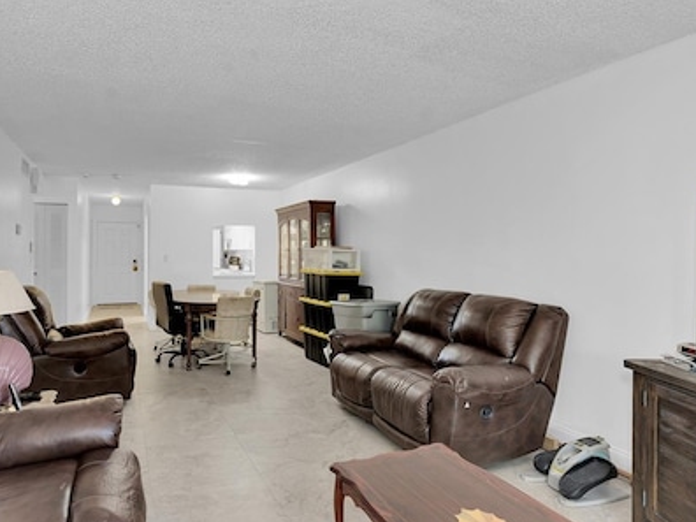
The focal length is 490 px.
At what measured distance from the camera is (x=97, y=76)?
9.78 feet

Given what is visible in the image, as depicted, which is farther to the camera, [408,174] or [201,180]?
[201,180]

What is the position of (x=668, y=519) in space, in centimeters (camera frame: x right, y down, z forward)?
(136, 111, 231)

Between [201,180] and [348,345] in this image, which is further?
[201,180]

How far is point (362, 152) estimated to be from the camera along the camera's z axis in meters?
5.58

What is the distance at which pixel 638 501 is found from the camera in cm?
247

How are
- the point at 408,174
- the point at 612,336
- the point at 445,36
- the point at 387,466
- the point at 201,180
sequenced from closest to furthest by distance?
the point at 387,466, the point at 445,36, the point at 612,336, the point at 408,174, the point at 201,180

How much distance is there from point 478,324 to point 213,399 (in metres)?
2.35

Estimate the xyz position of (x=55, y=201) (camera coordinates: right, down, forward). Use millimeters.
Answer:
(-4822, -982, 7560)

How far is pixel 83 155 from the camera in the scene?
5.40 metres

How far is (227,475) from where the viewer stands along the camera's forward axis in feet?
9.45

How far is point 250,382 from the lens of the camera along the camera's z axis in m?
4.94

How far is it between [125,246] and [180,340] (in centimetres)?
535

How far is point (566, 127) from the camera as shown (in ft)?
11.6

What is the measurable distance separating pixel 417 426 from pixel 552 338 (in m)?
1.05

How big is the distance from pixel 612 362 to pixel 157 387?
12.4ft

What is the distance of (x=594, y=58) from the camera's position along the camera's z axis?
10.2 feet

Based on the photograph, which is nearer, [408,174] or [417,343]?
[417,343]

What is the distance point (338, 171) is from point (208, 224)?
269 centimetres

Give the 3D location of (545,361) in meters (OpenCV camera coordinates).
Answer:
(1.24, 0.64, 3.33)

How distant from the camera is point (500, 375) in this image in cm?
314

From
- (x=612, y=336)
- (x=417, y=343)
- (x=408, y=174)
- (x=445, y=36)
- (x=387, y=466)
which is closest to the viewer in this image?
(x=387, y=466)

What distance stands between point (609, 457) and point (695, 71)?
2.17m
